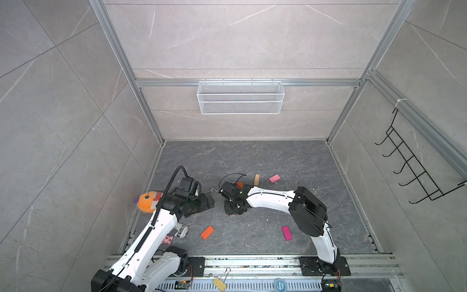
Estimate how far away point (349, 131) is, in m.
1.072
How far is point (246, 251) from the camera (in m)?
0.792
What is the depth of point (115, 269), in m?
0.400
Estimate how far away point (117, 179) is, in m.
0.830
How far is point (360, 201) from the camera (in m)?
1.000
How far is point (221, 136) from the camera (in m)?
1.258
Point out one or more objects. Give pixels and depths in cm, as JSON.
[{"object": "yellow tag with clip", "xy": [217, 280], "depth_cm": 71.3}, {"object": "white wire mesh basket", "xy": [221, 100], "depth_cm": 102.2}, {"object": "magenta block", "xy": [288, 236], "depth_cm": 83.0}, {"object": "orange block", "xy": [208, 232], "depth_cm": 83.9}]
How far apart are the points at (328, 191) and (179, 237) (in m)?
0.818
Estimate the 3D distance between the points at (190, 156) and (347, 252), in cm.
97.0
